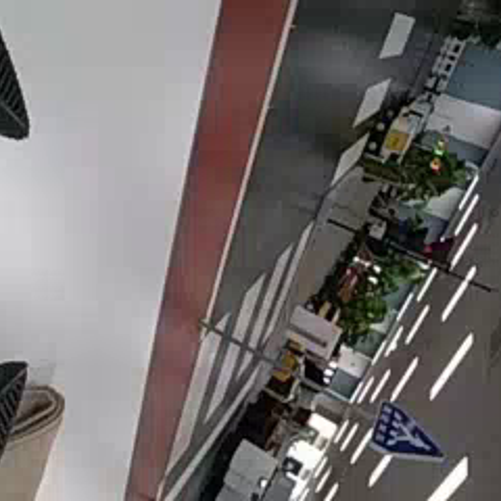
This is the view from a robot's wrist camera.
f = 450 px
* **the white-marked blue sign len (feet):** 1.6
